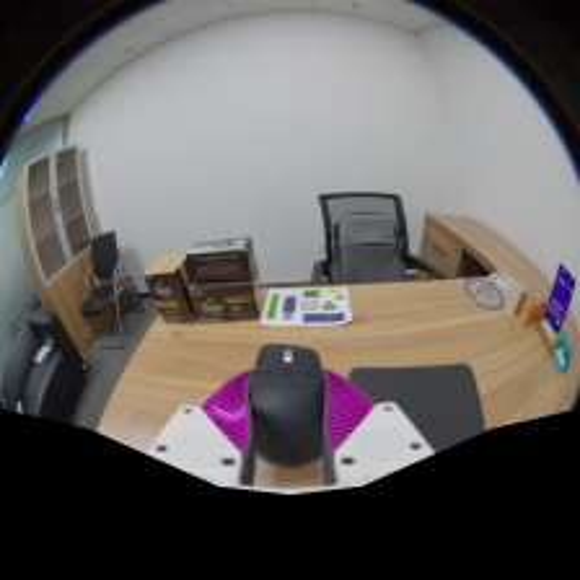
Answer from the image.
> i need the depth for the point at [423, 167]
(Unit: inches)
50.4 inches
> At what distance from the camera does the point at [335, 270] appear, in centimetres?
89.8 centimetres
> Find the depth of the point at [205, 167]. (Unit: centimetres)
138.2 centimetres
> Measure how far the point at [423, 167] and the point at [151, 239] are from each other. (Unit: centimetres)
229.2 centimetres
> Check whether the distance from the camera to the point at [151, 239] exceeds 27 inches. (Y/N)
Y
